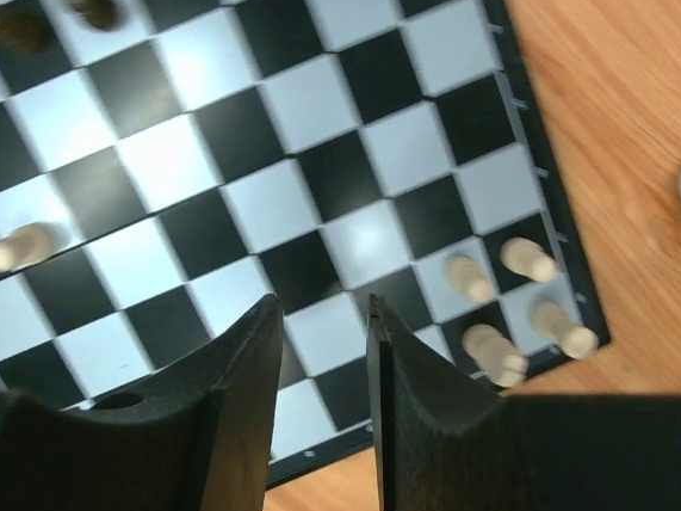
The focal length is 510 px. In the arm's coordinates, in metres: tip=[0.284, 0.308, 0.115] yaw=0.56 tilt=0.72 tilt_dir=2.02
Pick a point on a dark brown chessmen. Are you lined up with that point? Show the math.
Dark brown chessmen: at (10, 28)
Where the gripper would land if it went straight down: (314, 257)
Offset right in the picture ≈ -0.107 m
Offset up in the picture ≈ 0.089 m
Picture right, in the arm's axes = (cos(yaw), sin(yaw)) = (cos(0.56), sin(0.56)) = (0.847, 0.531)
Picture up, in the arm's axes = (-sin(yaw), cos(yaw)) = (-0.531, 0.847)
Move = offset right × picture right + offset up × picture up = -0.107 × (0.847, 0.531) + 0.089 × (-0.531, 0.847) = (-0.138, 0.019) m
Goal = tip + move = (0.284, 0.308) + (-0.138, 0.019) = (0.146, 0.327) m
Length of the move = √((-0.138)² + 0.019²) = 0.139 m
Lined up (within 0.02 m)? 0.139 ≥ 0.02, so no
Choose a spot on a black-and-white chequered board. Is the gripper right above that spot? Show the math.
Black-and-white chequered board: at (277, 141)
Where the gripper would land if it went straight down: (314, 257)
Offset right in the picture ≈ -0.015 m
Offset up in the picture ≈ 0.050 m
Picture right, in the arm's axes = (cos(yaw), sin(yaw)) = (cos(0.56), sin(0.56)) = (0.847, 0.531)
Picture up, in the arm's axes = (-sin(yaw), cos(yaw)) = (-0.531, 0.847)
Move = offset right × picture right + offset up × picture up = -0.015 × (0.847, 0.531) + 0.050 × (-0.531, 0.847) = (-0.039, 0.034) m
Goal = tip + move = (0.284, 0.308) + (-0.039, 0.034) = (0.245, 0.342) m
Length of the move = √((-0.039)² + 0.034²) = 0.052 m
Lined up (within 0.02 m)? 0.052 ≥ 0.02, so no
